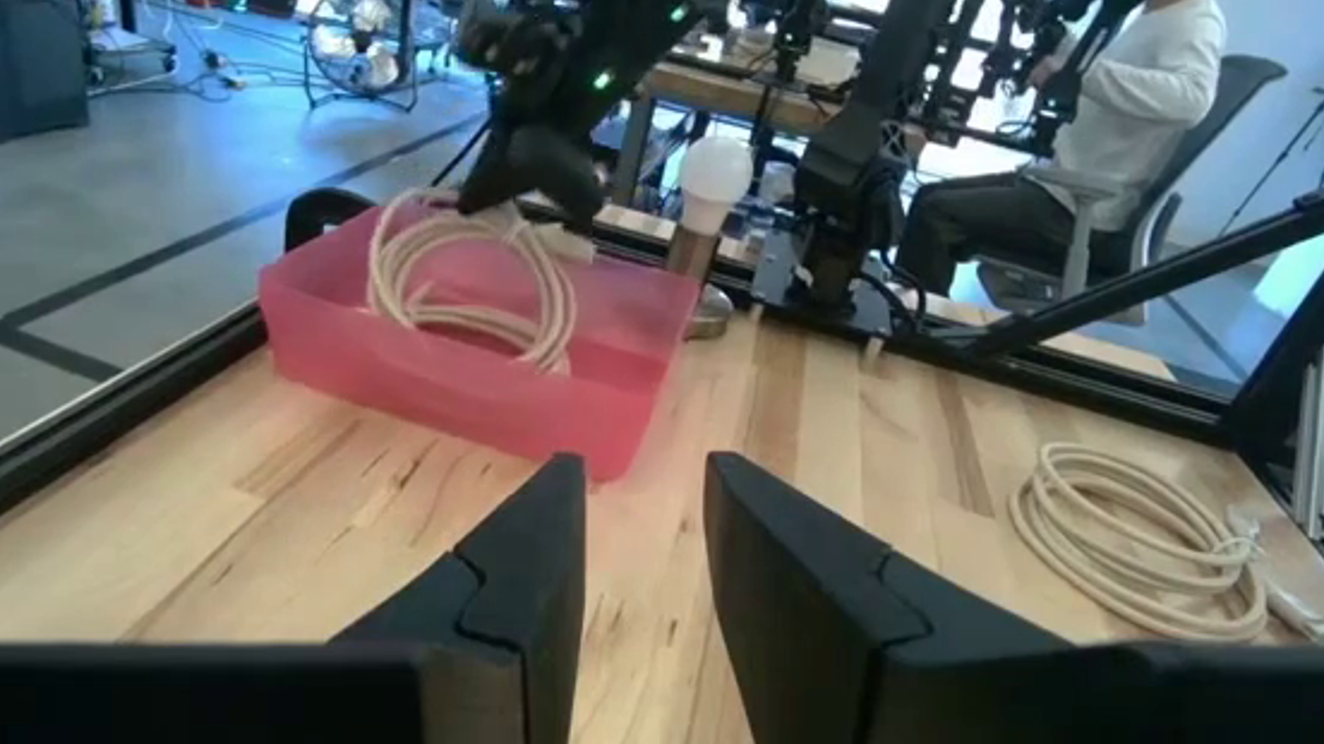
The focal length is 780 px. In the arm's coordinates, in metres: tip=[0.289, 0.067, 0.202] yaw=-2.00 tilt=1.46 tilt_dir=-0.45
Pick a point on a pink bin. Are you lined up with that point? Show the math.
Pink bin: pixel (454, 385)
Spot straight below the gripper: below the picture
Gap right in the picture ≈ -0.063 m
Gap up in the picture ≈ 0.314 m
Picture right, in the arm's axes = (cos(yaw), sin(yaw)) = (cos(-2.00), sin(-2.00)) = (-0.416, -0.909)
Picture up, in the arm's axes = (-sin(yaw), cos(yaw)) = (0.909, -0.416)
Move = gap right × picture right + gap up × picture up = -0.063 × (-0.416, -0.909) + 0.314 × (0.909, -0.416) = (0.312, -0.073) m
Target = tip + move = (0.289, 0.067) + (0.312, -0.073) = (0.601, -0.006) m
Distance to move = √(0.312² + (-0.073)²) = 0.320 m
Lined up (within 0.02 m)? 0.320 ≥ 0.02, so no
